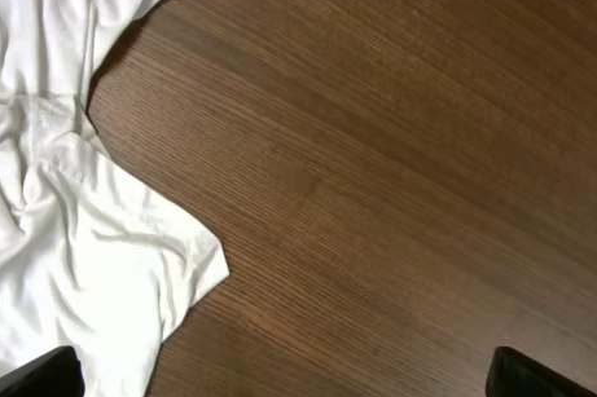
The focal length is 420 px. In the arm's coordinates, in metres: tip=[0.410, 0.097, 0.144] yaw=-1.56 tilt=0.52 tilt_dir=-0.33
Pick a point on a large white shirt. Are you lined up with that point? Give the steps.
Large white shirt: at (38, 256)
Going straight down, the gripper lands at: (236, 283)
Offset right in the picture ~ -0.104 m
Offset up in the picture ~ 0.016 m
Picture right, in the arm's axes = (cos(yaw), sin(yaw)) = (cos(-1.56), sin(-1.56)) = (0.011, -1.000)
Picture up, in the arm's axes = (-sin(yaw), cos(yaw)) = (1.000, 0.011)
Move = offset right * picture right + offset up * picture up = -0.104 * (0.011, -1.000) + 0.016 * (1.000, 0.011) = (0.015, 0.104) m
Target = tip + move = (0.410, 0.097) + (0.015, 0.104) = (0.425, 0.201) m
Distance to move = sqrt(0.015**2 + 0.104**2) = 0.105 m
Lined up (within 0.02 m)? 0.105 >= 0.02, so no
